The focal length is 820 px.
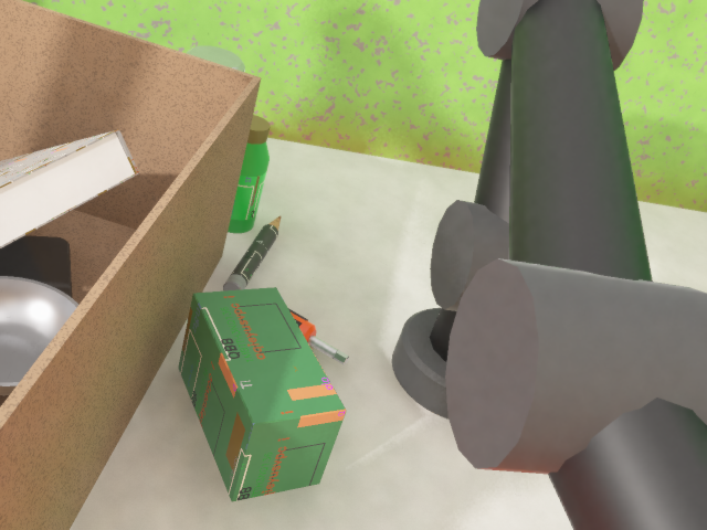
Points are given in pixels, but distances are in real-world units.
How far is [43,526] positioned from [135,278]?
0.131 metres

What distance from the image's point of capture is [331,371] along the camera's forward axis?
63.5 centimetres

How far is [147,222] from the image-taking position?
17.05 inches

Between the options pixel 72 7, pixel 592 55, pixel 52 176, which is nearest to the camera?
pixel 592 55

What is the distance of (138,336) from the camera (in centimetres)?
48.6

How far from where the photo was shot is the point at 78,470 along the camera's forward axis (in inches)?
17.53

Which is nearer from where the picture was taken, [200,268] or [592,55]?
[592,55]

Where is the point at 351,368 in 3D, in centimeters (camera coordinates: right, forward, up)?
(-0.1, 64.5, -8.1)

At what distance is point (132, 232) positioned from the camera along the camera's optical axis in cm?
70.6

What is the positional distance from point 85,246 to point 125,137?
95mm

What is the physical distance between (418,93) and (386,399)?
47.1cm

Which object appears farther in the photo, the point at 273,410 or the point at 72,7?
the point at 72,7

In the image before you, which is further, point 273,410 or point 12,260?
point 12,260

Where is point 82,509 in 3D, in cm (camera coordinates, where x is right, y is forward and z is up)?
(-15.8, 48.0, -14.3)

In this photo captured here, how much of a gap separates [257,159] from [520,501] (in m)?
0.355

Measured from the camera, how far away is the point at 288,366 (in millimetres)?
521

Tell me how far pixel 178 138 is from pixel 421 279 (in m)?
0.261

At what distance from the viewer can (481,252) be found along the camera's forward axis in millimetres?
555

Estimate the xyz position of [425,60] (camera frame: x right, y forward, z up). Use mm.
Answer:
(84, 956, 238)

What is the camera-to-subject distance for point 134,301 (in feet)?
1.469

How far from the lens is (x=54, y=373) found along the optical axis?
1.138ft

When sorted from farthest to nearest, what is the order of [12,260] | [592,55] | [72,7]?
[72,7] > [12,260] > [592,55]

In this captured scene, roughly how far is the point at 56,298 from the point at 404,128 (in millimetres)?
550
